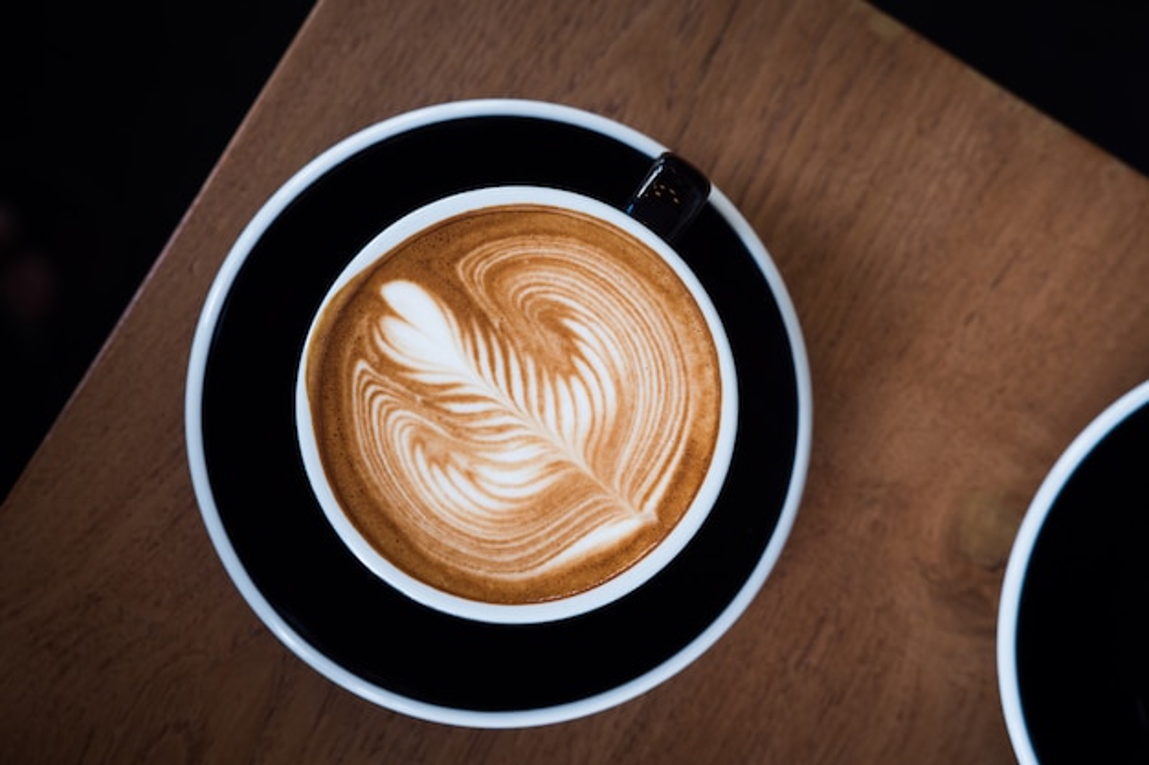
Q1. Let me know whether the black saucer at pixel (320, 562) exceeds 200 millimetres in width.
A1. Nope.

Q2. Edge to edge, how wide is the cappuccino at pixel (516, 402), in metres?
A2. 0.088 metres.

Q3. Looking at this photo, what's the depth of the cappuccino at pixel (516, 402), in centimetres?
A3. 34.1 centimetres.

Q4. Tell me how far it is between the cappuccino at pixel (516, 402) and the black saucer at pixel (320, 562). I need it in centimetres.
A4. 5.8 centimetres.

